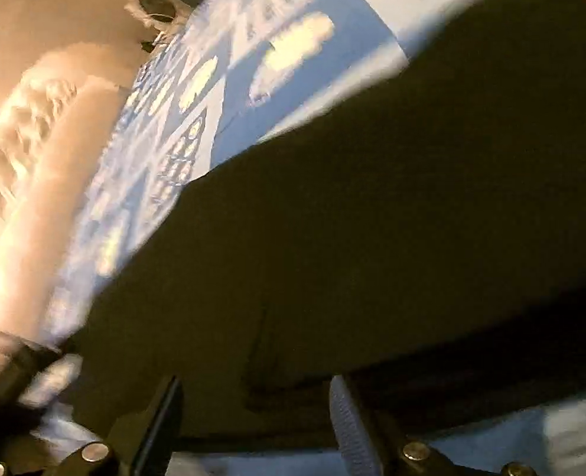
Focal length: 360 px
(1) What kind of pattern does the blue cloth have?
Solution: It has a printed pattern of white and pale yellow shapes on blue.
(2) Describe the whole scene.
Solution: A large dark piece of fabric, which looks like a garment, lies across a patterned cloth surface. A pale, cream-coloured soft shape runs along the left side, and parts of a dark gripper show along the bottom edge. The picture is somewhat blurry and warmly lit.
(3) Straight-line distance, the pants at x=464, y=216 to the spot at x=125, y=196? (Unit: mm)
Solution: 682mm
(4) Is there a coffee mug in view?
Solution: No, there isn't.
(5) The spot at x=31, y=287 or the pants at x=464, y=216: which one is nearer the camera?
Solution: Looks like the pants at x=464, y=216.
